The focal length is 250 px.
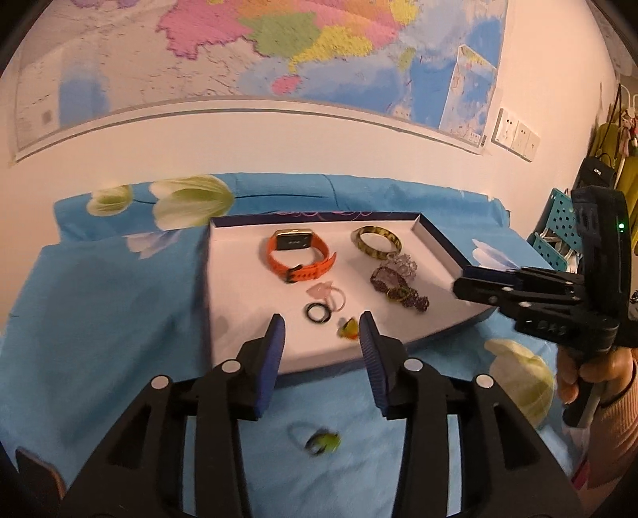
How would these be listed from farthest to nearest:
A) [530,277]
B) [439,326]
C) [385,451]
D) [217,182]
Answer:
[217,182] → [439,326] → [530,277] → [385,451]

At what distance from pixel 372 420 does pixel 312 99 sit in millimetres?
367

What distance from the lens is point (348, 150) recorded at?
0.354 meters

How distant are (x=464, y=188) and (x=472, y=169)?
51mm

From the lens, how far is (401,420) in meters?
0.149

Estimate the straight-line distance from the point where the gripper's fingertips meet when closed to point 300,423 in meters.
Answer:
0.082

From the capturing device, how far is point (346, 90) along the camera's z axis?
289mm

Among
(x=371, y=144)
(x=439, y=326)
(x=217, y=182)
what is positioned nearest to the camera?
(x=439, y=326)

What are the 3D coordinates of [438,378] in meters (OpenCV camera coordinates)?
(0.039, 0.040, 0.067)

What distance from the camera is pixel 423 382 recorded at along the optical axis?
66 mm

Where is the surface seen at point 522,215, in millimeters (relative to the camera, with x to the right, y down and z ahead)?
(719, -146, 646)

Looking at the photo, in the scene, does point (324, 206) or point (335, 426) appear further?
point (324, 206)

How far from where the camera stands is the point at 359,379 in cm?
17.4

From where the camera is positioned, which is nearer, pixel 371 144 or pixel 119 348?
pixel 119 348

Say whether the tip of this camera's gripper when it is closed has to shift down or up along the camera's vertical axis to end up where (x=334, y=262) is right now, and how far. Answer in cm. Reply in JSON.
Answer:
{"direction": "up", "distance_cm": 2.9}

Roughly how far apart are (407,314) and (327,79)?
313 millimetres

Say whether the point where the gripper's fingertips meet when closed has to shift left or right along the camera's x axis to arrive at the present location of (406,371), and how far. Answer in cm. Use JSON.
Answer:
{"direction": "right", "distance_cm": 2.9}

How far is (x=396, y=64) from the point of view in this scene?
27.3 centimetres

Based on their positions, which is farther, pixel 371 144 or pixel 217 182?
pixel 371 144

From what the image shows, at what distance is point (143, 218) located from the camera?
0.922ft

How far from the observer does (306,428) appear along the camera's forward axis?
0.138 meters

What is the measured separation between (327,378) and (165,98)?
14.41 inches

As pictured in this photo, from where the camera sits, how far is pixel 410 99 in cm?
31.8

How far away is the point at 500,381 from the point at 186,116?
1.581 ft

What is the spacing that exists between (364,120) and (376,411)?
36.6 cm

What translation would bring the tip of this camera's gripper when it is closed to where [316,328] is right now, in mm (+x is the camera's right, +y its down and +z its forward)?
(-4, 27, 74)

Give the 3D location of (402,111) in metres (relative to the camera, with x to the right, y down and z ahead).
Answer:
(0.130, -0.234, 0.330)
